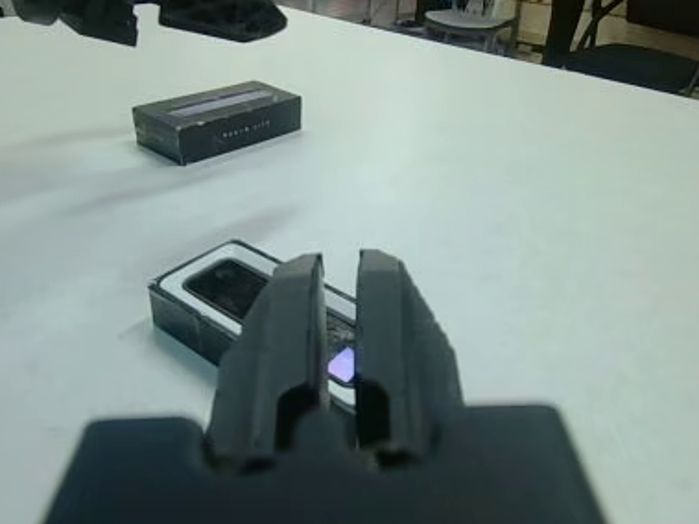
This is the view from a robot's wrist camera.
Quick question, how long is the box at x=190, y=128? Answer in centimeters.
12.8 cm
